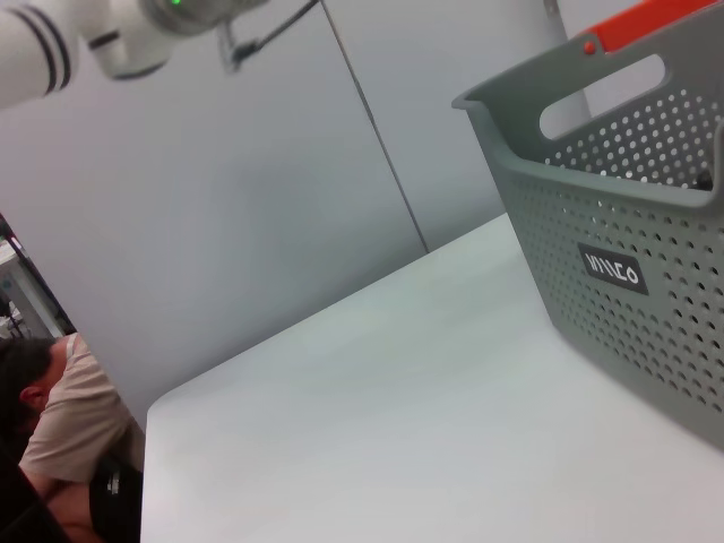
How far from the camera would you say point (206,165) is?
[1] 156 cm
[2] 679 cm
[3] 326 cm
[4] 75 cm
4
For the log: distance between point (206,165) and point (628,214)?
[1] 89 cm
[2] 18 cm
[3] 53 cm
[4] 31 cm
3
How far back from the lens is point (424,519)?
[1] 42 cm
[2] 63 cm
1
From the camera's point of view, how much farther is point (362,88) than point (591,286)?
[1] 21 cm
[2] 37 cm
2
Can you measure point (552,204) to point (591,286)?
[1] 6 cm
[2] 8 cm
1
